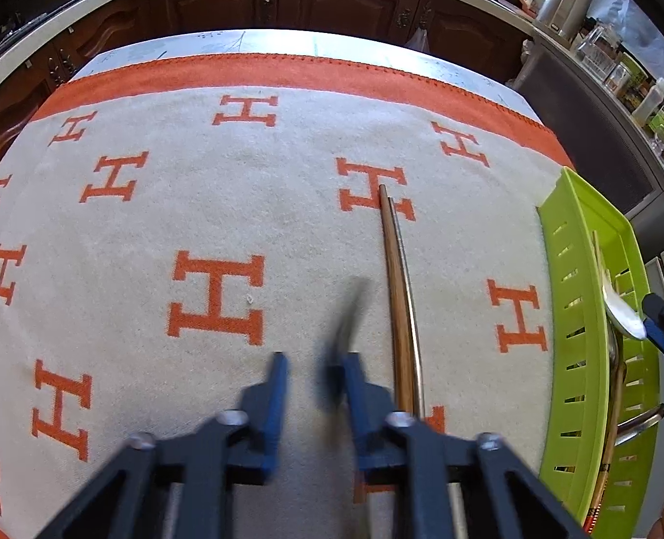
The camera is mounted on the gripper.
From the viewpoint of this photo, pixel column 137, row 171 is 16 centimeters away.
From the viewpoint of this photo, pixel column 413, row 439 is 7 centimeters away.
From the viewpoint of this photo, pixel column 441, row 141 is 21 centimeters away.
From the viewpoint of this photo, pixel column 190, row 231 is 15 centimeters away.
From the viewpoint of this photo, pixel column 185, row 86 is 21 centimeters away.
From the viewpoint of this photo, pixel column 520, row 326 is 15 centimeters away.
